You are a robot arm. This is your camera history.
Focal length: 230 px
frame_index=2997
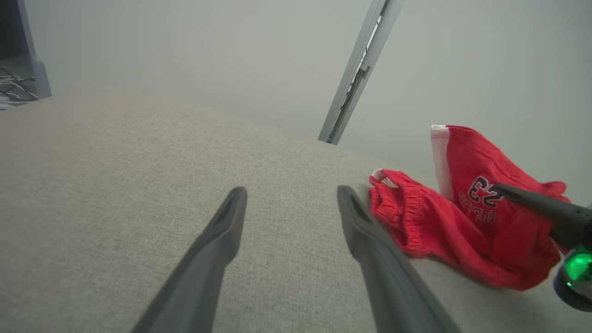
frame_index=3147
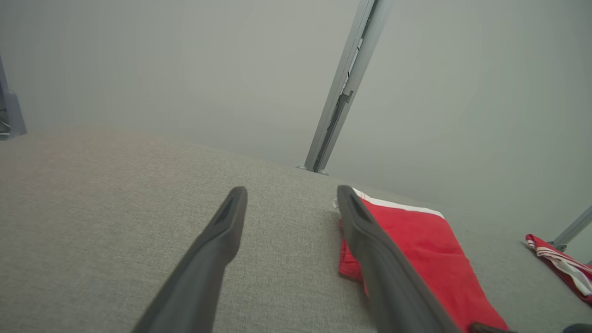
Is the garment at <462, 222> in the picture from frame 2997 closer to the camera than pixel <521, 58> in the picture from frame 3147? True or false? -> True
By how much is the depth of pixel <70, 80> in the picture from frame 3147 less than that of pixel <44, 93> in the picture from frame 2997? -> 11 centimeters
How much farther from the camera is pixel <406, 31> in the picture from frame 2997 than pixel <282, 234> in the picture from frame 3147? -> 33 centimeters
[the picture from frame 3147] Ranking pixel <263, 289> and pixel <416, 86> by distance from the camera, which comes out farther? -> Pixel <416, 86>
